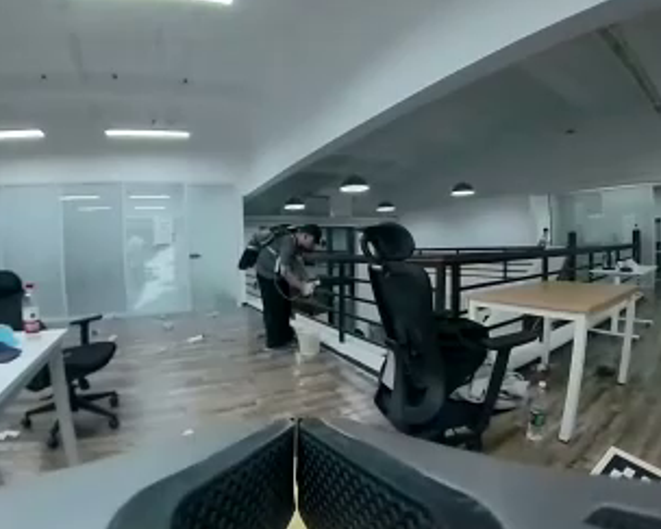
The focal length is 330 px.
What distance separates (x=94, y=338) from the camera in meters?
3.51

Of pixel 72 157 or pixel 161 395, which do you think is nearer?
pixel 161 395

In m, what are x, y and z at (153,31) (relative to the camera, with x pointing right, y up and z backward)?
(-1.979, 2.705, -2.960)

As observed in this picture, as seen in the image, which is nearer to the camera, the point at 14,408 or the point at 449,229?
the point at 14,408

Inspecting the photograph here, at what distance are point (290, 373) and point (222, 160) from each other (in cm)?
433.1

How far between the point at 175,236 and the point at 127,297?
132.0cm

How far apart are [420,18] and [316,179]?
4018mm

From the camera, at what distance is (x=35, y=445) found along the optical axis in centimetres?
133.2

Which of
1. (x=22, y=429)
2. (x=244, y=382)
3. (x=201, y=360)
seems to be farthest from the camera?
(x=201, y=360)

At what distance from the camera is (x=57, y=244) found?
4211 millimetres

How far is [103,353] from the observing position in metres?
1.76

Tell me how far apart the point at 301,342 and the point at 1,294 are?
2564 mm

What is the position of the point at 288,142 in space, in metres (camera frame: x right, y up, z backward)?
(-0.538, 1.605, -4.120)

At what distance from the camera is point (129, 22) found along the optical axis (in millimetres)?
2712

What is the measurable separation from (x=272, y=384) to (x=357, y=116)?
94.98 inches

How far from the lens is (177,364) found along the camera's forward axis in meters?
2.89

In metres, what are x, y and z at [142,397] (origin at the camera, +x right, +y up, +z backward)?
(-1.411, -1.027, -2.158)

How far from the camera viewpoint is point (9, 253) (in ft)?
12.41

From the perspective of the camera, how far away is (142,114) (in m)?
4.74

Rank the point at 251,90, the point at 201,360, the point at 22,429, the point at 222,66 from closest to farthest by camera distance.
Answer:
1. the point at 22,429
2. the point at 201,360
3. the point at 222,66
4. the point at 251,90

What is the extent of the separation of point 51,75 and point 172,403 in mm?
4715

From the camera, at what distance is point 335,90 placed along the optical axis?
3045 millimetres

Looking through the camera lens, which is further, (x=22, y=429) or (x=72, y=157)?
(x=72, y=157)
